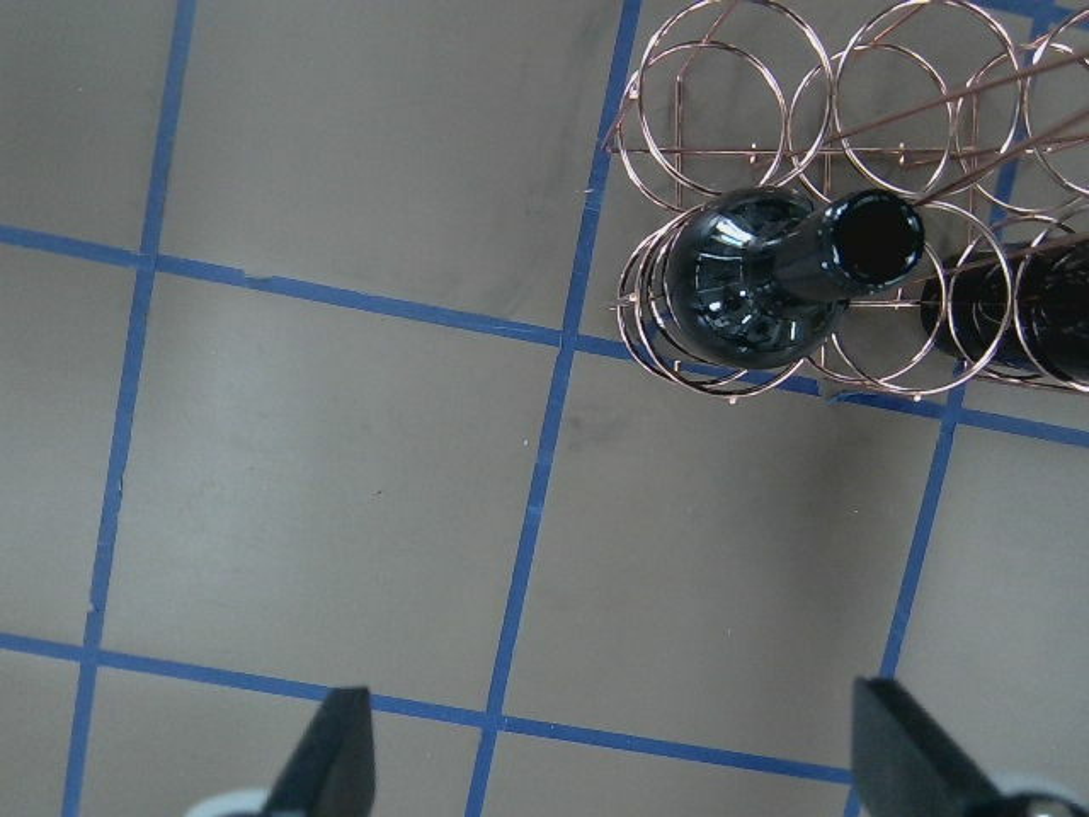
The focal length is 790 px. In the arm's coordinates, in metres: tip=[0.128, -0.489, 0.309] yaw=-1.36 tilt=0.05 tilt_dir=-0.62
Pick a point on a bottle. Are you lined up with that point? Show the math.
Bottle: pixel (766, 271)
Going straight down, the gripper lands at: (551, 475)
Offset right in the picture ≈ 0.068 m
Offset up in the picture ≈ 0.098 m
Picture right, in the arm's axes = (cos(yaw), sin(yaw)) = (cos(-1.36), sin(-1.36)) = (0.209, -0.978)
Picture up, in the arm's axes = (-sin(yaw), cos(yaw)) = (0.978, 0.209)
Move = offset right * picture right + offset up * picture up = 0.068 * (0.209, -0.978) + 0.098 * (0.978, 0.209) = (0.110, -0.046) m
New position = tip + move = (0.128, -0.489) + (0.110, -0.046) = (0.238, -0.535) m
Length of the move = sqrt(0.110^2 + (-0.046)^2) = 0.119 m
Lined up (within 0.02 m)? 0.119 >= 0.02, so no
